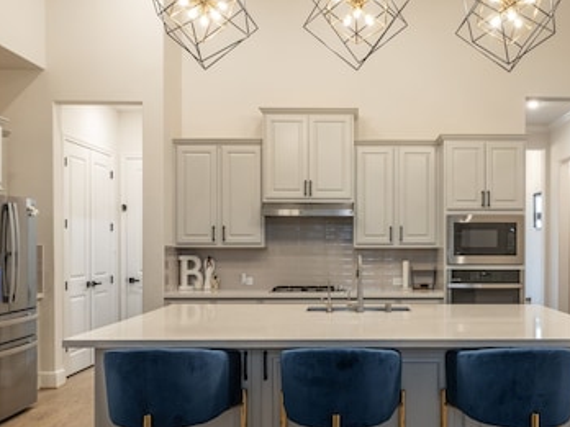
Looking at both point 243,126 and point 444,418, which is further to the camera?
point 243,126

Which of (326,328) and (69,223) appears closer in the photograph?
(326,328)

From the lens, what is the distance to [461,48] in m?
5.74

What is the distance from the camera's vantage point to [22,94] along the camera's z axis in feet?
18.5

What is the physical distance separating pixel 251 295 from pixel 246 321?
217 centimetres

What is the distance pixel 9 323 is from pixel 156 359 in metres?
2.52

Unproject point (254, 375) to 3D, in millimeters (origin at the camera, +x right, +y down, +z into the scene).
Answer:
(-138, 782, 2944)

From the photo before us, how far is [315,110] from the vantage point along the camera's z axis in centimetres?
542

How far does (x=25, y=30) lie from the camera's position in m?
5.34

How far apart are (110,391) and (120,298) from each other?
4874mm

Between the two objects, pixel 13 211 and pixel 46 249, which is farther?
pixel 46 249

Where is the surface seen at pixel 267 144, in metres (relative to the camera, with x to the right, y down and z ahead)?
(-0.13, -0.60, 5.45)

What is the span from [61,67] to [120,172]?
192cm

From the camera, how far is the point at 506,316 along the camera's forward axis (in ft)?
10.6

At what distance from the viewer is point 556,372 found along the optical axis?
7.61 ft

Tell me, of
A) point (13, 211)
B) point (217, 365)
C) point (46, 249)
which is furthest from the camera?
point (46, 249)

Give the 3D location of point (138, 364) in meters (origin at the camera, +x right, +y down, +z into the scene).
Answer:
(-0.57, 0.60, 2.51)

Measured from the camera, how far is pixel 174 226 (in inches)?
222

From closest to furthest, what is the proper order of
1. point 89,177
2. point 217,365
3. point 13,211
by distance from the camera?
point 217,365, point 13,211, point 89,177

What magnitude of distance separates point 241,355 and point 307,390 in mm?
533

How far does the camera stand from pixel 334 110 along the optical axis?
5.41 metres

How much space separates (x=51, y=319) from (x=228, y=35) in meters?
3.00

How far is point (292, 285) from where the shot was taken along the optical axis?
5750mm
